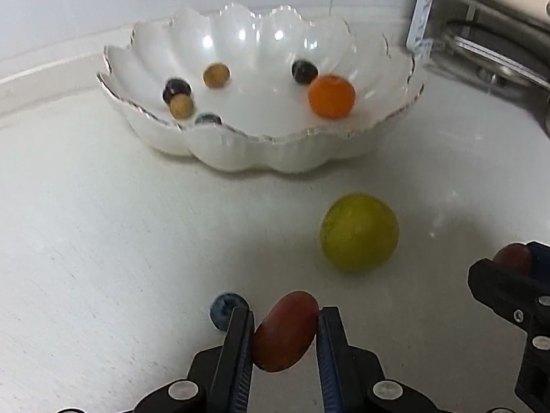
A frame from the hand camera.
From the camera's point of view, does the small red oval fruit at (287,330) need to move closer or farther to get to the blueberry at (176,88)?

farther

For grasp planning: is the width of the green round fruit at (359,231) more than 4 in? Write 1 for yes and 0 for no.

0

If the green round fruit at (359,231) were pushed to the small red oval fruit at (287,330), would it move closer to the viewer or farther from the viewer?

closer

